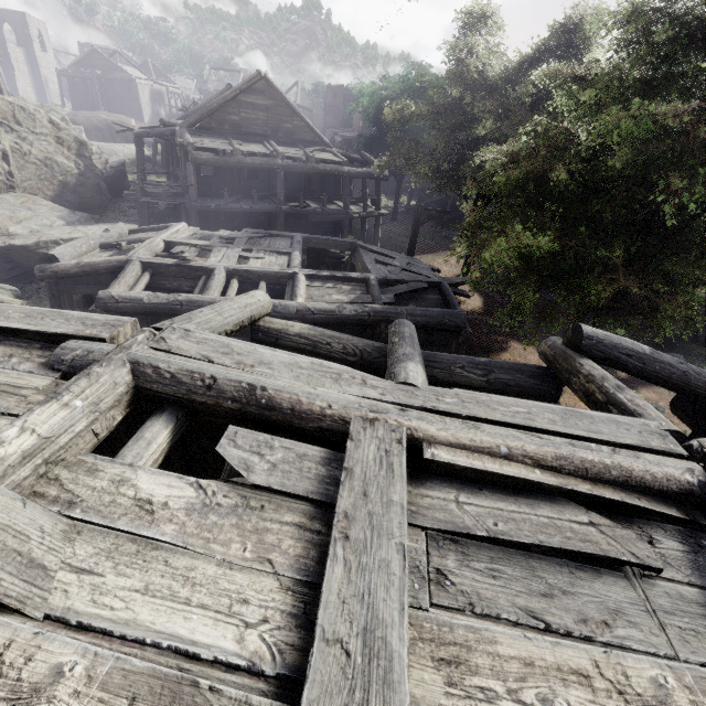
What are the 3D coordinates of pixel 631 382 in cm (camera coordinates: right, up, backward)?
(1155, -121, -1463)

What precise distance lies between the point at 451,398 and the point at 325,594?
5.72 feet

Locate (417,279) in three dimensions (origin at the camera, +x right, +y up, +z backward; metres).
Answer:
(1.98, 2.25, -10.81)

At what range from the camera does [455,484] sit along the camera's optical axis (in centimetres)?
229

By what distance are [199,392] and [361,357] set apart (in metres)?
2.86

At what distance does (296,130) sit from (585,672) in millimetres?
24677

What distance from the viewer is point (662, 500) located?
7.82 ft

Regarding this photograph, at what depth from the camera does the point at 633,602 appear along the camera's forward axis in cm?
183

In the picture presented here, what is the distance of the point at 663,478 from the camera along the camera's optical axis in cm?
238

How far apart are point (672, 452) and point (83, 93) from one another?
242 ft

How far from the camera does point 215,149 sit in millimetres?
18031

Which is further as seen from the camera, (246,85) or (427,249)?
(427,249)

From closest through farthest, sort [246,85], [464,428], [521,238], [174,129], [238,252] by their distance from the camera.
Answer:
[464,428], [521,238], [238,252], [246,85], [174,129]

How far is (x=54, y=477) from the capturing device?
2012mm

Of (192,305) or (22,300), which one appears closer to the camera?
(192,305)

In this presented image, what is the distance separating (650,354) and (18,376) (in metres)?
6.40

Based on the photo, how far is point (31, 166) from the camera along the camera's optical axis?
1853 cm

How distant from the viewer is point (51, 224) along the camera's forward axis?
50.0 feet

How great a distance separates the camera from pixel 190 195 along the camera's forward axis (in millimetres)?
17891

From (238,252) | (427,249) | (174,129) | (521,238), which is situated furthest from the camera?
(427,249)

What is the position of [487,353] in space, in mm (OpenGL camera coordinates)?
(5683, -23, -14969)

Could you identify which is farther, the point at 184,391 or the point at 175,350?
the point at 175,350

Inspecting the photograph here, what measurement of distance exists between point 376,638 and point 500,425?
1739 mm
